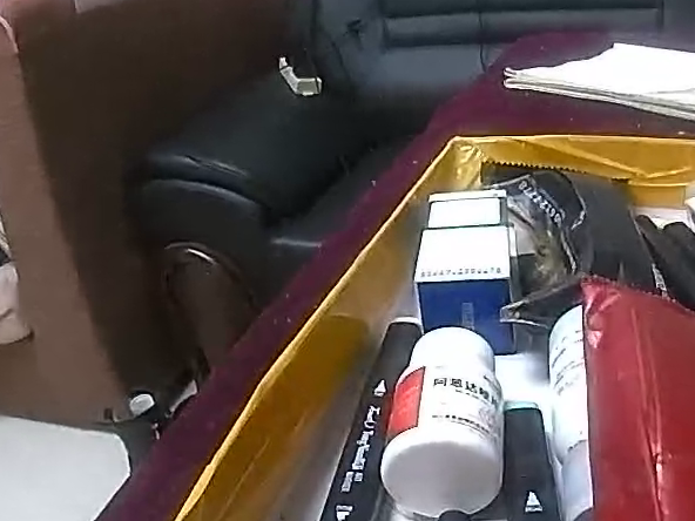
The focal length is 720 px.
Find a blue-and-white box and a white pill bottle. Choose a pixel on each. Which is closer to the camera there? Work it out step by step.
Blue-and-white box: pixel (464, 271), depth ≈ 25.7 cm
White pill bottle: pixel (444, 438), depth ≈ 18.9 cm
Compare the depths: 18.9 < 25.7
Answer: white pill bottle
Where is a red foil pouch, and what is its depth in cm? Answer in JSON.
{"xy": [689, 512], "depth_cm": 14.0}
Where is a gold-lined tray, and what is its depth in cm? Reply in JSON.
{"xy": [242, 467], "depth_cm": 18.6}
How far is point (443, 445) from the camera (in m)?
0.189
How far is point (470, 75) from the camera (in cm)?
142.9
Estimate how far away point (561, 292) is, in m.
0.247
